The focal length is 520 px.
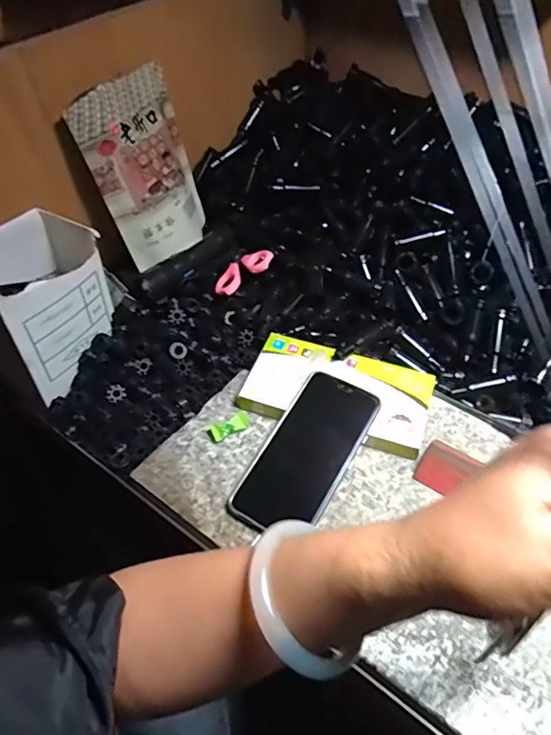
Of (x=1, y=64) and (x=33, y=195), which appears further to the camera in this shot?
(x=33, y=195)

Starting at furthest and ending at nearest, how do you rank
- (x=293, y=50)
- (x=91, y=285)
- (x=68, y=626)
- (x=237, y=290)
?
(x=293, y=50) → (x=237, y=290) → (x=91, y=285) → (x=68, y=626)

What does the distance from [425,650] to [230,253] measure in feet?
1.521

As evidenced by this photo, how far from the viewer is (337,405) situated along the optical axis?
0.485 meters

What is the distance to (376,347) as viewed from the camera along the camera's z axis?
559 millimetres

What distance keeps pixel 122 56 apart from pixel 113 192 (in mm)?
141

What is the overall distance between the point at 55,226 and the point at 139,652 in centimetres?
42.8

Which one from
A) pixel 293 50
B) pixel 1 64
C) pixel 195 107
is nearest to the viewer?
pixel 1 64

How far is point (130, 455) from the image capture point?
1.652 ft

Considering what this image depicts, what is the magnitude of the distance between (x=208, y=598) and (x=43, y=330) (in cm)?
34.0

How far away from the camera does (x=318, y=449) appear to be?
1.516 ft

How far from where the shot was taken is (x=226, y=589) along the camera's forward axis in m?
0.252

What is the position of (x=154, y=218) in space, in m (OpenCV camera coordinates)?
(-0.135, -0.167, 0.584)

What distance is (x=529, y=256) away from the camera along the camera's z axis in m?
0.582

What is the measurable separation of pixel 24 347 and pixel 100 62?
0.296 metres

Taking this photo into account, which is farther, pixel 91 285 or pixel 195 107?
pixel 195 107

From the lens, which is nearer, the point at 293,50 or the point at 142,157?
the point at 142,157

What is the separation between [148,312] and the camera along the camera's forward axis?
59.5 cm

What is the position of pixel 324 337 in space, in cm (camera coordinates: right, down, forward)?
(5.5, -3.3, 58.1)

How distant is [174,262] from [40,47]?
0.230 meters

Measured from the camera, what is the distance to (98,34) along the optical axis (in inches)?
20.01

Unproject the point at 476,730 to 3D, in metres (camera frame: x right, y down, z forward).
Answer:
(0.132, 0.239, 0.344)

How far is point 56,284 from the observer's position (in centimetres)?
48.2
